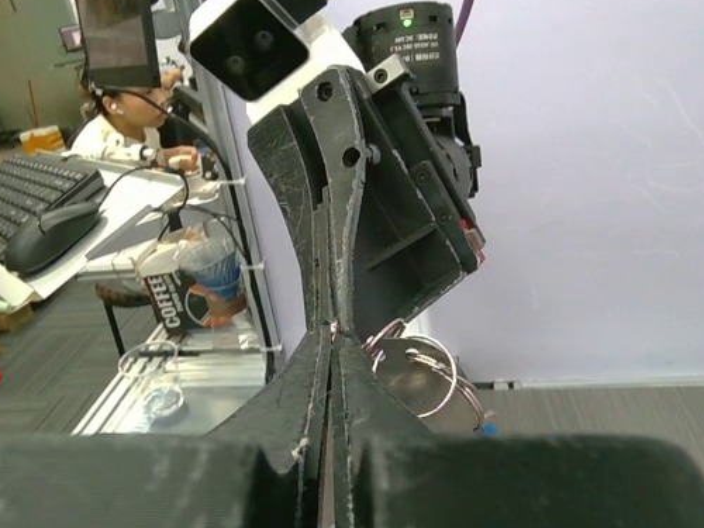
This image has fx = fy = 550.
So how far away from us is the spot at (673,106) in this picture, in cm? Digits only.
67.4
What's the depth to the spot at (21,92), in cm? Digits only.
498.3
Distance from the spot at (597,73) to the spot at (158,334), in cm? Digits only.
86.3
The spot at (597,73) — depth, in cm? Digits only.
67.0
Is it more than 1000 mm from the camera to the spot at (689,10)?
No
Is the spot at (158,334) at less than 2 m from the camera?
Yes
